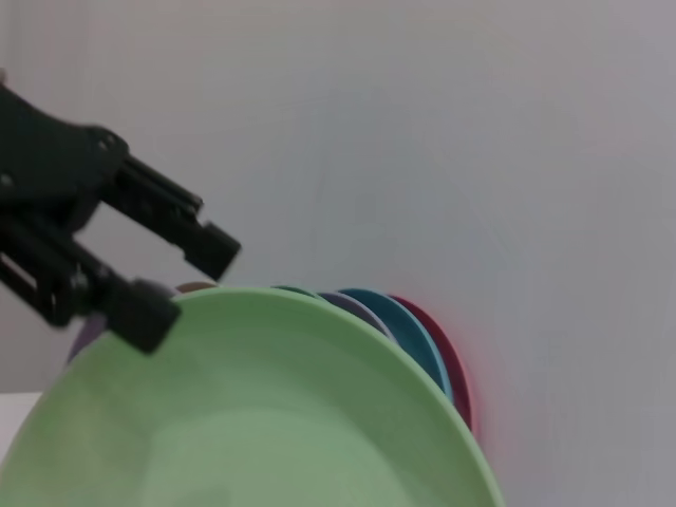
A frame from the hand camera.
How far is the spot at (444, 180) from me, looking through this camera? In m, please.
0.501
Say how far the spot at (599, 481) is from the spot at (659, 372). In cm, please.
7.9
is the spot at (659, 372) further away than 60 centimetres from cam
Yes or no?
No.
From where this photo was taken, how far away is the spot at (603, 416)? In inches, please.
16.0
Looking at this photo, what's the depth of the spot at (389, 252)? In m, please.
0.536
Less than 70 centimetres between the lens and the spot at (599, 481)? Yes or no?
Yes.
